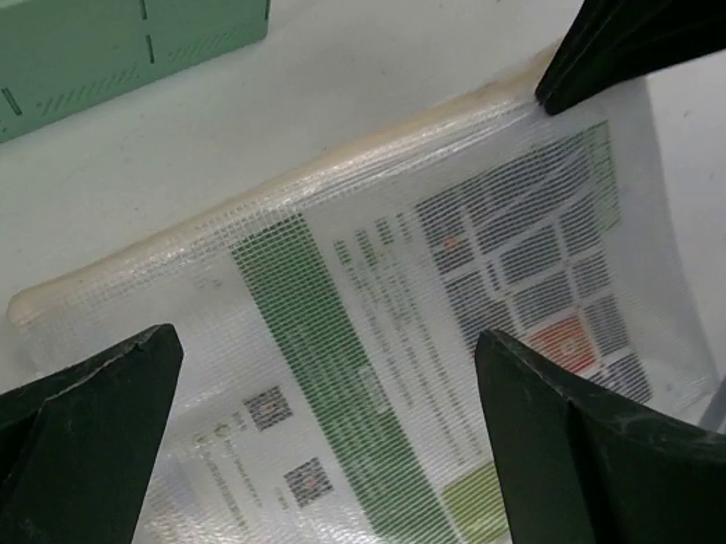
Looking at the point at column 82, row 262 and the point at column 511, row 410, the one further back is the point at column 82, row 262.
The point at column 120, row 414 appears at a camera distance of 0.114 metres.
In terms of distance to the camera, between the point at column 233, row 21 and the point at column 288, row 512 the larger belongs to the point at column 233, row 21.
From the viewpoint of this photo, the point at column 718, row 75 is 0.449 metres away.
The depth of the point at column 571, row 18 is 0.429 metres.
